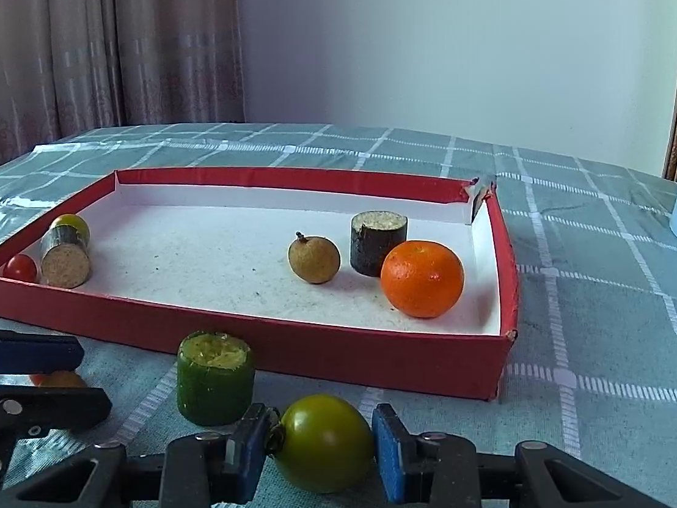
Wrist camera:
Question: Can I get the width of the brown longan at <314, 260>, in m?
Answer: 0.031m

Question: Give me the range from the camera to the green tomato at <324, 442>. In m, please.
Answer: 0.124m

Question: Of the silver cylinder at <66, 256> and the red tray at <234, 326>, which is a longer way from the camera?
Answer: the silver cylinder

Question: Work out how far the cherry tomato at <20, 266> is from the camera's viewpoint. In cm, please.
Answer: 25.6cm

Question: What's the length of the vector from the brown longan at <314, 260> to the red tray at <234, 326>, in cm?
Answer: 8.3cm

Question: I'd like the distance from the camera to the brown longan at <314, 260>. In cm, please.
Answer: 25.6cm

